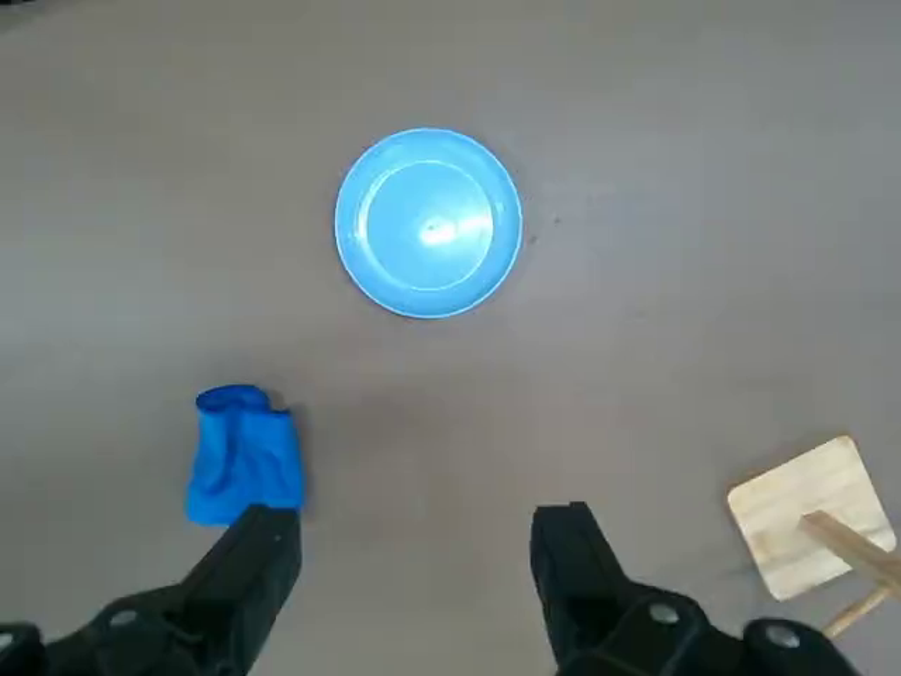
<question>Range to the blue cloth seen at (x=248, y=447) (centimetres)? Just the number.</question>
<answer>59.8</answer>
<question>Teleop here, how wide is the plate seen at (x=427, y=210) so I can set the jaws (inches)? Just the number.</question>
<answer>7.8</answer>
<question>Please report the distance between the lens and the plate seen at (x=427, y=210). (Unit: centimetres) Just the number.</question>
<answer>58.8</answer>
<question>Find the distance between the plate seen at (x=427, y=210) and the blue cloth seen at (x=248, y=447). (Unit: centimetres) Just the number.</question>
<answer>32.5</answer>
